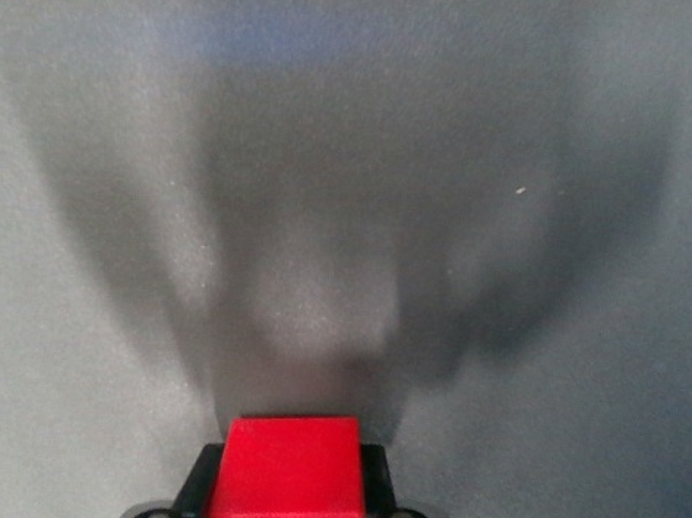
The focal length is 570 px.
Seen from the camera, the red cube at (x=286, y=515) lies at a depth of 12 cm.
Seen from the camera, the surface at (x=335, y=444) lies at a depth of 14 cm.
Seen from the camera, the surface at (x=59, y=19) lies at a depth of 11 cm.
Seen from the camera, the surface at (x=76, y=130) lies at a depth of 12 cm.
